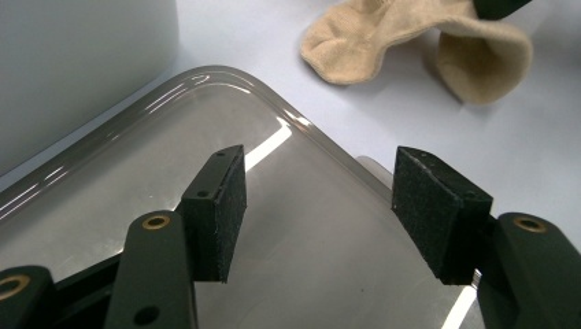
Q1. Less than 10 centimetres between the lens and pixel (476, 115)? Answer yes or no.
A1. no

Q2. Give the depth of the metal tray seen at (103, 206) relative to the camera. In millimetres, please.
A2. 126 millimetres.

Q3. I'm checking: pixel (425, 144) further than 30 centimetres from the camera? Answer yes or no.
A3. no

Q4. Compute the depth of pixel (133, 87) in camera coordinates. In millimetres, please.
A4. Pixel (133, 87) sits about 147 millimetres away.

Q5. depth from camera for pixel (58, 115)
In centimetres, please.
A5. Maybe 12.3 centimetres.

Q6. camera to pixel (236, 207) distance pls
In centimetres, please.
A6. Roughly 9.3 centimetres.

